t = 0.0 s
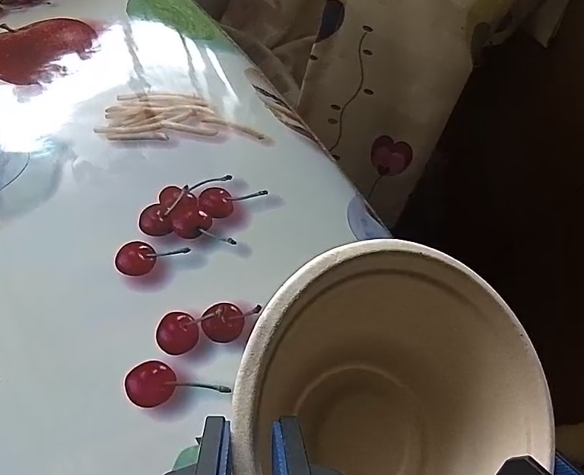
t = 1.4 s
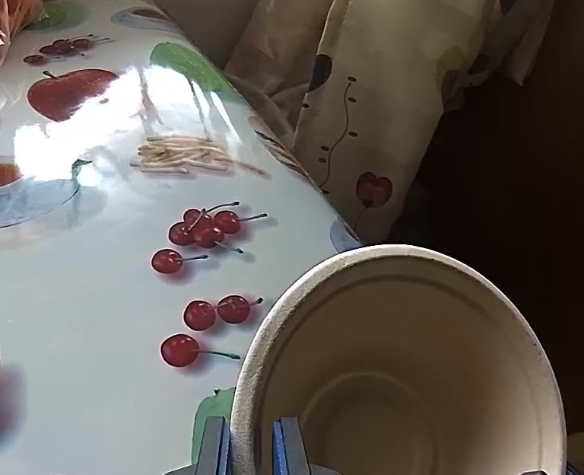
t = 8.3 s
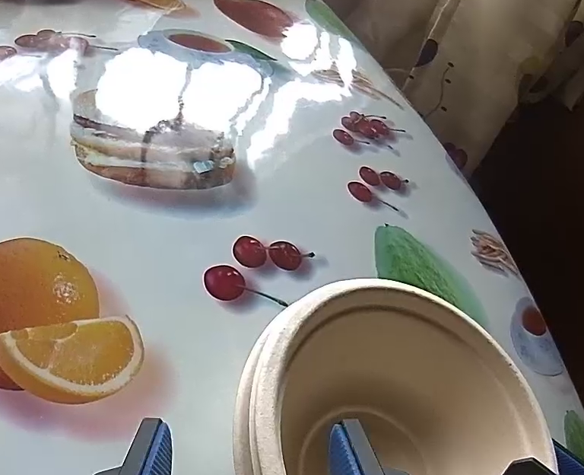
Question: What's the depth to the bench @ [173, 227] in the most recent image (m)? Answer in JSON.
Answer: {"value_m": 0.214}

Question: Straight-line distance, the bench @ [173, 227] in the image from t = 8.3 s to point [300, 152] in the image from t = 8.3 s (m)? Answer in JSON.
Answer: {"value_m": 0.124}

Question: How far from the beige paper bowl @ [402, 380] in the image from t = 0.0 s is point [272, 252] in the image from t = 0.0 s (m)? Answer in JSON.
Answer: {"value_m": 0.087}

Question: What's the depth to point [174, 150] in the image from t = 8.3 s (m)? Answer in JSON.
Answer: {"value_m": 0.248}

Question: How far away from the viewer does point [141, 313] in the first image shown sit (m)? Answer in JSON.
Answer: {"value_m": 0.183}

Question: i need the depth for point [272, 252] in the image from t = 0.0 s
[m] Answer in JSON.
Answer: {"value_m": 0.228}

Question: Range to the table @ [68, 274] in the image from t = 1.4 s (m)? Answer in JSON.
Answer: {"value_m": 0.231}

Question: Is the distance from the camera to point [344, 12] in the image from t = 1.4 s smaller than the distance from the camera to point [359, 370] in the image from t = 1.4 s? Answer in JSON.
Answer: {"value": false}

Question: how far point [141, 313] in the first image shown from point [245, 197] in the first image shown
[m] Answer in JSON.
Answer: {"value_m": 0.086}

